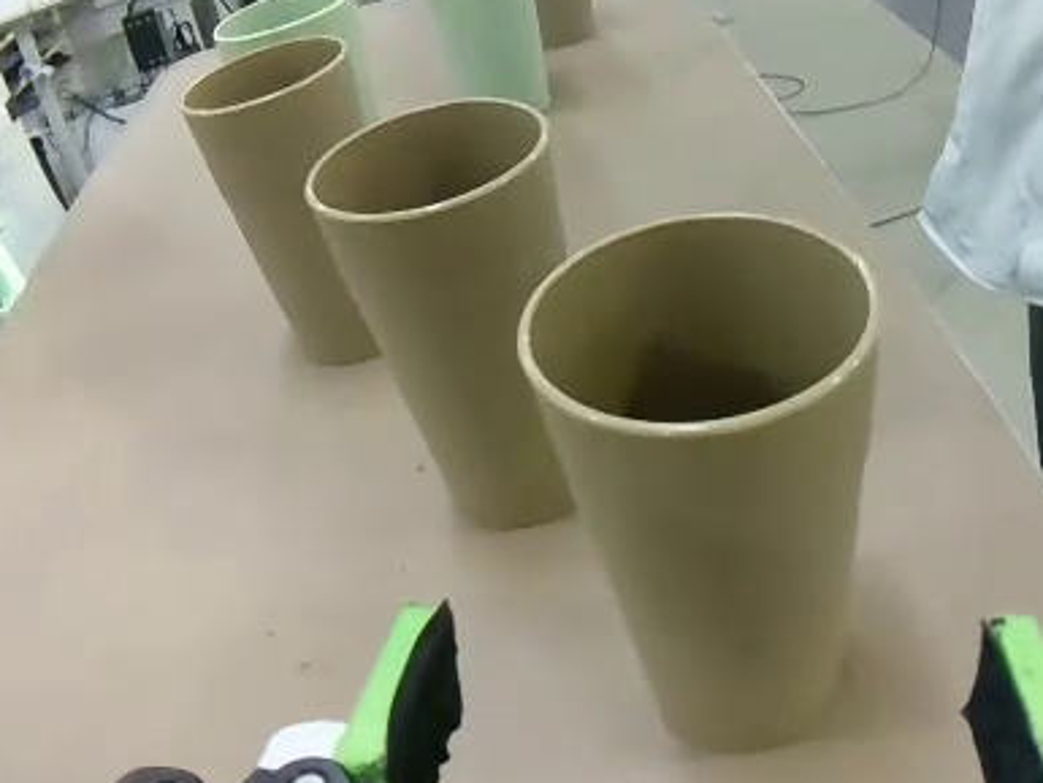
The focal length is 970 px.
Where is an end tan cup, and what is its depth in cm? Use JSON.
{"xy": [697, 356], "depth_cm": 28.6}
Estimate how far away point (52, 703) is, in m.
0.35
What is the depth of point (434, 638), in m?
0.12
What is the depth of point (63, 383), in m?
0.54
